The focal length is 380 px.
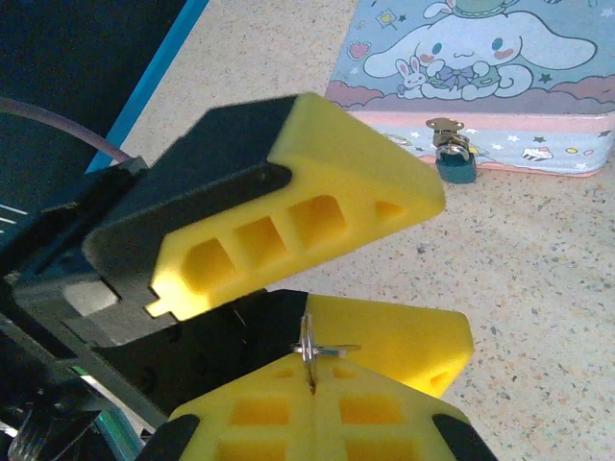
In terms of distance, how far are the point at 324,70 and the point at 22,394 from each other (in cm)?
36.0

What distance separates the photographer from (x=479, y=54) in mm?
218

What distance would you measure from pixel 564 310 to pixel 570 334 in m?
0.01

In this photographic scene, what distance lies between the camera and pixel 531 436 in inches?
8.34

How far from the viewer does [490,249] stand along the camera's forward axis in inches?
9.96

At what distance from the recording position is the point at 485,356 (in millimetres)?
235

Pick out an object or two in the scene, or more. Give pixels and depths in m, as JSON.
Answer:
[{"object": "tiny dark teal padlock", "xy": [454, 166], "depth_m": 0.256}, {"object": "clasp", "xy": [444, 128], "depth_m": 0.231}, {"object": "tiny thin metal key", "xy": [309, 351], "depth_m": 0.081}, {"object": "pastel rectangular tin box", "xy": [480, 58], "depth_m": 0.217}]

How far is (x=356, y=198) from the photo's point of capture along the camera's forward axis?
69mm

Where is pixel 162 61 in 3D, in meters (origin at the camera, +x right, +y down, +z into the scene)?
(-0.222, -0.262, 0.567)

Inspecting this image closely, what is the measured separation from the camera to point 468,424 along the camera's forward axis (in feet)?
0.20

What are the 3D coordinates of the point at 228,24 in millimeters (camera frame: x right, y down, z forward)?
(-108, -280, 497)

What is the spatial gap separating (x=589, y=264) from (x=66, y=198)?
26.4 cm

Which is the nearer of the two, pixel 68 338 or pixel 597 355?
pixel 68 338

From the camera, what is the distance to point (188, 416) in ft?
0.21

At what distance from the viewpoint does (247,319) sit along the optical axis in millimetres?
140

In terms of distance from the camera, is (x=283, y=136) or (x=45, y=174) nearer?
(x=283, y=136)

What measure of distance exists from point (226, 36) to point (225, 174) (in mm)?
501

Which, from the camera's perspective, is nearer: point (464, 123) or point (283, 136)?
point (283, 136)
